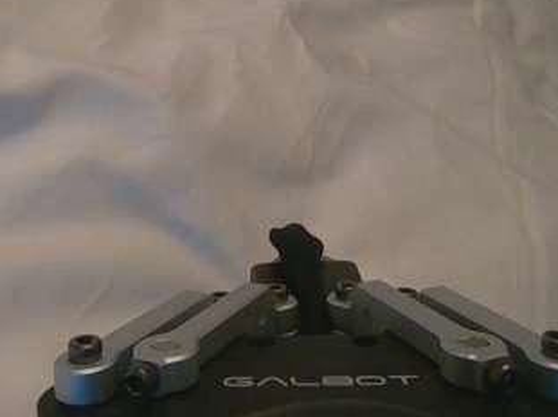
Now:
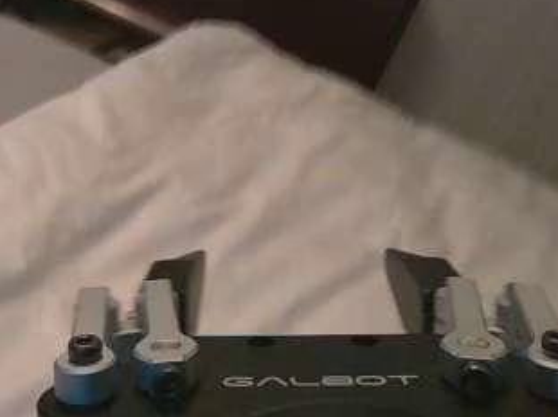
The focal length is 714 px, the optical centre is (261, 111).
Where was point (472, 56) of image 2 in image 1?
out of view
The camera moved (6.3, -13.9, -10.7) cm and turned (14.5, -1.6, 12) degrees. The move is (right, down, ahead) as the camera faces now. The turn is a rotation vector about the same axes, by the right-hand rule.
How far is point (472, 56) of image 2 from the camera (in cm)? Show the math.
Match in image 1: out of view, so can't triangulate
Depth by eye ≈ 342.8 cm
